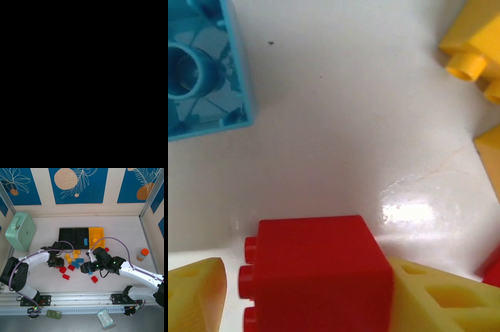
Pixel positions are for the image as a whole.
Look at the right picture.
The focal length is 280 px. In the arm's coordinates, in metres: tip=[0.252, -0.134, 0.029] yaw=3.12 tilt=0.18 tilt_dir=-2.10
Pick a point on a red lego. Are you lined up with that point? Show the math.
Red lego: at (313, 270)
Spot straight below the gripper: (300, 271)
Offset right in the image ≈ 0.003 m
Offset up in the image ≈ 0.013 m
Image right, in the arm's axes = (cos(yaw), sin(yaw)) = (cos(3.12), sin(3.12)) = (-1.000, 0.022)
Image up, in the arm's axes = (-sin(yaw), cos(yaw)) = (-0.022, -1.000)
Move = offset right * image right + offset up * image up = 0.003 * (-1.000, 0.022) + 0.013 * (-0.022, -1.000) = (-0.003, -0.013) m
Goal = tip + move = (0.252, -0.134) + (-0.003, -0.013) = (0.249, -0.147) m
Length of the move = sqrt((-0.003)^2 + (-0.013)^2) = 0.013 m
Lined up (within 0.02 m)? 0.013 < 0.02, so yes
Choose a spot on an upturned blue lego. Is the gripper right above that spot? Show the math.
Upturned blue lego: at (169, 67)
Spot straight below the gripper: (300, 271)
Offset right in the image ≈ -0.033 m
Offset up in the image ≈ 0.066 m
Image right, in the arm's axes = (cos(yaw), sin(yaw)) = (cos(3.12), sin(3.12)) = (-1.000, 0.022)
Image up, in the arm's axes = (-sin(yaw), cos(yaw)) = (-0.022, -1.000)
Move = offset right * image right + offset up * image up = -0.033 * (-1.000, 0.022) + 0.066 * (-0.022, -1.000) = (0.032, -0.067) m
Goal = tip + move = (0.252, -0.134) + (0.032, -0.067) = (0.284, -0.201) m
Length of the move = sqrt(0.032^2 + (-0.067)^2) = 0.074 m
Lined up (within 0.02 m)? 0.074 >= 0.02, so no
